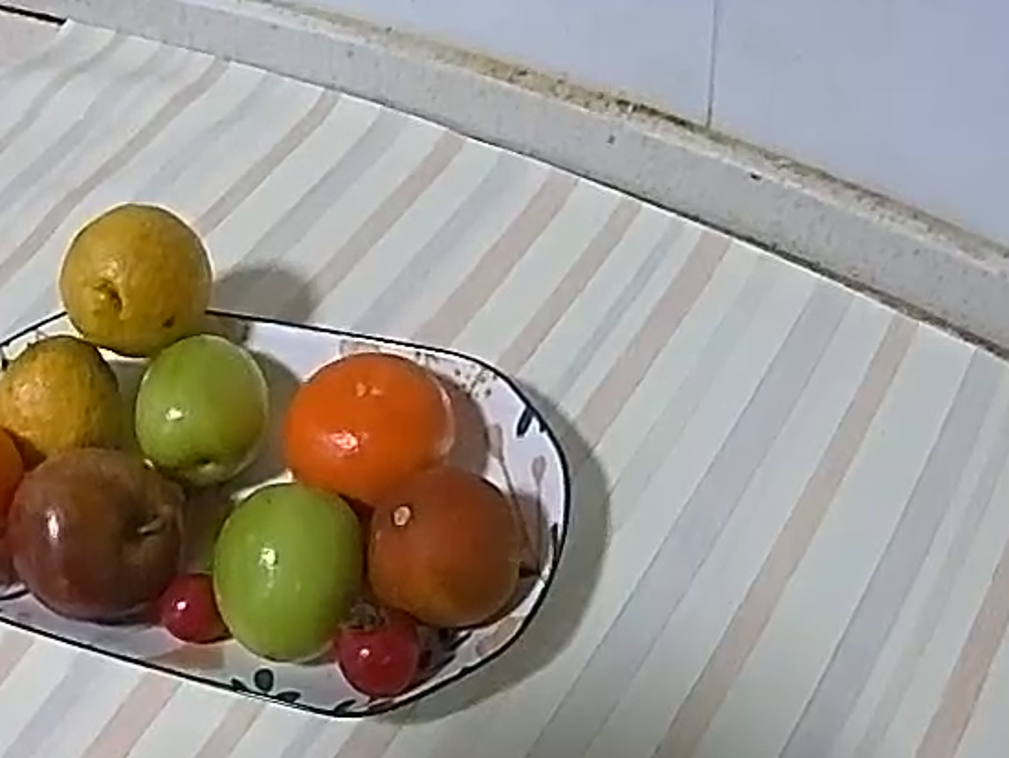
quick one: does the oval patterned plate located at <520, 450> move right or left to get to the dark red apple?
left
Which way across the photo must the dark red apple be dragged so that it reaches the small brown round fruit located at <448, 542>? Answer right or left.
right
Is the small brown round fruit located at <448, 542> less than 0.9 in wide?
no
